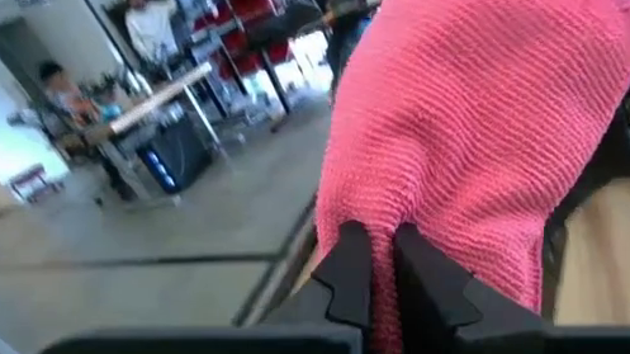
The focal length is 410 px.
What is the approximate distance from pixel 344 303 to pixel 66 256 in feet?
13.706

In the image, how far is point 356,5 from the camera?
3.444m

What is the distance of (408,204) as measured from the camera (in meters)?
0.098

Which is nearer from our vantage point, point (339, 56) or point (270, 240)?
point (270, 240)

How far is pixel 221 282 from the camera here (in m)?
2.297

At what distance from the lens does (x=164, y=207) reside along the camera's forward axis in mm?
3674

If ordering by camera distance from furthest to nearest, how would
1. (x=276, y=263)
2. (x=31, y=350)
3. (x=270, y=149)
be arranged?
(x=270, y=149) → (x=31, y=350) → (x=276, y=263)

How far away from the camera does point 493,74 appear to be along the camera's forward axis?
10.5 centimetres

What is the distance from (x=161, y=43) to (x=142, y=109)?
86.9 cm

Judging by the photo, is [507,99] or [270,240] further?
[270,240]

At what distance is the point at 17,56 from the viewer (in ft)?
11.143

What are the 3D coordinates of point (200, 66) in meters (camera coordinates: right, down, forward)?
(-1.100, -1.072, 4.061)

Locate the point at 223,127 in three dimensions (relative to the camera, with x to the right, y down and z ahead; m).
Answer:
(-0.993, -0.543, 4.589)

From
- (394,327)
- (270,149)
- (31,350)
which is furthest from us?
(270,149)

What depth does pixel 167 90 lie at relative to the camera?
3634 millimetres

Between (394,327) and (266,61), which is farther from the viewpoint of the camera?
(266,61)

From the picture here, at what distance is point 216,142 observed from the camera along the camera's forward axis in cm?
428.4

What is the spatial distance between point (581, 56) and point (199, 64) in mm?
4394

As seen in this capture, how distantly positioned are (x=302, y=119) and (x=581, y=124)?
4008 millimetres

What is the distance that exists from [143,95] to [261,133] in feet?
3.766

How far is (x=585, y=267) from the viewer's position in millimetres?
427

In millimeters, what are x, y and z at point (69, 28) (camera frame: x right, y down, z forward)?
(-2109, -1277, 3652)

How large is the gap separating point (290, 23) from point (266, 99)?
1.096m
